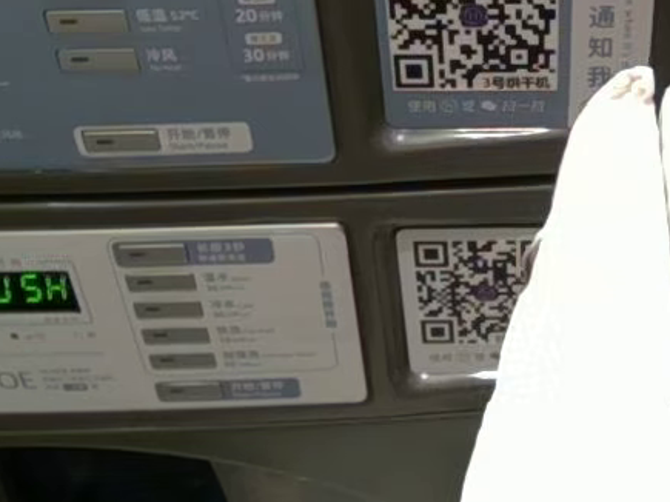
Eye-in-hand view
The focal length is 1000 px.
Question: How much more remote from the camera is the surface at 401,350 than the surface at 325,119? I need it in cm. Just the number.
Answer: 7.8

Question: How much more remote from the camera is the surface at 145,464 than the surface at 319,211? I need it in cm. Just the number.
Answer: 13.2

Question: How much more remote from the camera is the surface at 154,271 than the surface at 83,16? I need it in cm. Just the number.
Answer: 7.4

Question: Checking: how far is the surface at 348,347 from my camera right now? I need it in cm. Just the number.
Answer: 45.9

